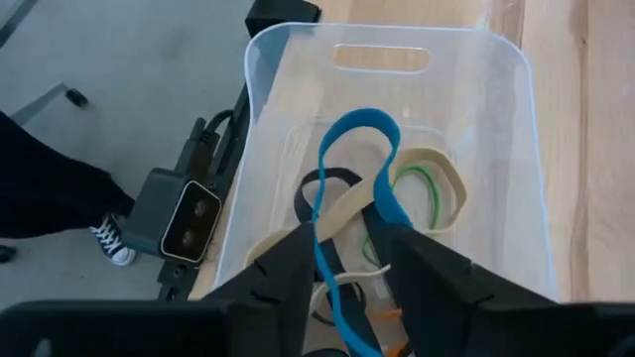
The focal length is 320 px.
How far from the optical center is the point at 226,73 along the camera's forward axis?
3.889ft

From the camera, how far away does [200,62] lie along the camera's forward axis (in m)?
1.213

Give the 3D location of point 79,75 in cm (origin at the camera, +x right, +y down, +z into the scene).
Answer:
(-92.9, -40.4, 123.1)

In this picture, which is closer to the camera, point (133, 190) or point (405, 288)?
point (405, 288)

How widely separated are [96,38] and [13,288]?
96.5cm

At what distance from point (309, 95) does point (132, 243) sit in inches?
6.08

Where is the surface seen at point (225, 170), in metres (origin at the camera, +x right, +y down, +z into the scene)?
(-0.067, -0.007, 0.230)

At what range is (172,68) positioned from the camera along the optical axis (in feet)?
3.979

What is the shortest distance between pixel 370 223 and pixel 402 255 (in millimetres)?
101

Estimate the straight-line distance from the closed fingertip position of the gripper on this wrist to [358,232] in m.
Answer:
0.091

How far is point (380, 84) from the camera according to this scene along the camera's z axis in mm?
244

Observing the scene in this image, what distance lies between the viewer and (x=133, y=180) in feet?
3.472

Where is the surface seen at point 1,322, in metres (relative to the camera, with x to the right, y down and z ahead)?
(-0.035, 0.016, 0.035)

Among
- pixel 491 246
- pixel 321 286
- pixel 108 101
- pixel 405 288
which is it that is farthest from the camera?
pixel 108 101

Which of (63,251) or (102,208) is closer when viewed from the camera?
(102,208)

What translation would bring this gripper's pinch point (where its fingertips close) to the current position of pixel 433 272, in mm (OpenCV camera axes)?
(15, 2, -37)

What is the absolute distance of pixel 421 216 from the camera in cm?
20.8

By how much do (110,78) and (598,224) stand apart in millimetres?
1468

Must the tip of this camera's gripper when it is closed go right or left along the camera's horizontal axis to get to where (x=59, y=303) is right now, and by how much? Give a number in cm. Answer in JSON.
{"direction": "left", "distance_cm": 3.9}

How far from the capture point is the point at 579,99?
229 mm

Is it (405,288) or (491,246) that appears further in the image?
(491,246)

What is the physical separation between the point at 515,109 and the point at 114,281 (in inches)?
43.08

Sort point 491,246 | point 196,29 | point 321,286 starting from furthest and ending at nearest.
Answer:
point 196,29 → point 491,246 → point 321,286

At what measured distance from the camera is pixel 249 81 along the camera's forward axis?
25.0 centimetres

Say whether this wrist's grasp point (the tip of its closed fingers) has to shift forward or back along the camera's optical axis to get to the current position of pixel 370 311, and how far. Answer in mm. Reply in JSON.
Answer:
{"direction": "forward", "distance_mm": 72}

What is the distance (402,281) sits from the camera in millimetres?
91

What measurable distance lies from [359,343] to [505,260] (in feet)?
0.364
